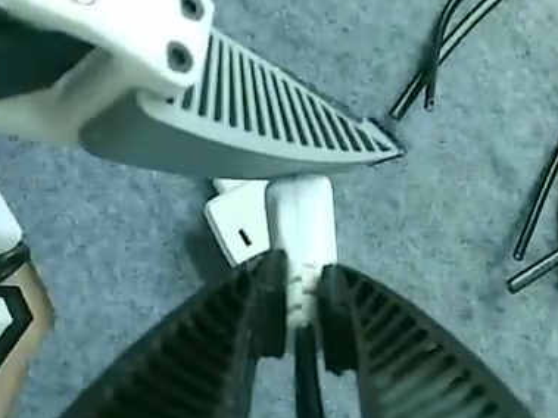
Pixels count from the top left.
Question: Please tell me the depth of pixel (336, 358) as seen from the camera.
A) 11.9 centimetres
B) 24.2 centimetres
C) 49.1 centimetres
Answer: A

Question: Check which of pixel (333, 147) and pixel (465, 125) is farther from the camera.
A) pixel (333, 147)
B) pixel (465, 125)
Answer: B

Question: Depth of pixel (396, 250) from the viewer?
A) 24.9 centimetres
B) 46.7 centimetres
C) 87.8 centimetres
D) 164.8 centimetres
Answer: A

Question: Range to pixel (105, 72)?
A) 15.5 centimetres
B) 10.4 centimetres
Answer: B

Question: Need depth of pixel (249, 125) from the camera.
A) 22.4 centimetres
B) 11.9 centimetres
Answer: B

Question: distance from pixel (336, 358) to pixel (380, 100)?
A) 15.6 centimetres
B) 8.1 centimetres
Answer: A

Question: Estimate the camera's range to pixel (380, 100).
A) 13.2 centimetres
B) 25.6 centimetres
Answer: B

